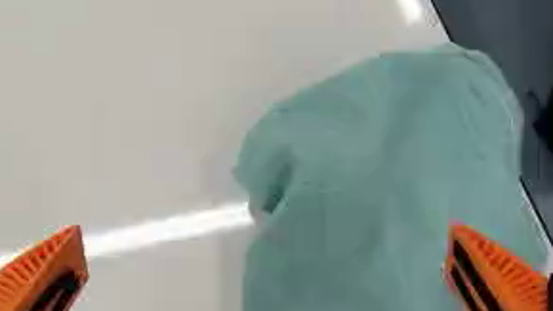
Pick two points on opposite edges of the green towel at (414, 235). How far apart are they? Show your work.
True span ≈ 15.3 cm
Edges: (249, 242), (541, 230)
Apparent span = √((541 - 249)² + (242 - 230)²) = 292 px
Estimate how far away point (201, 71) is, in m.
0.332
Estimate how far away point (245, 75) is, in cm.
32.9
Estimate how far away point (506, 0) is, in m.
1.252
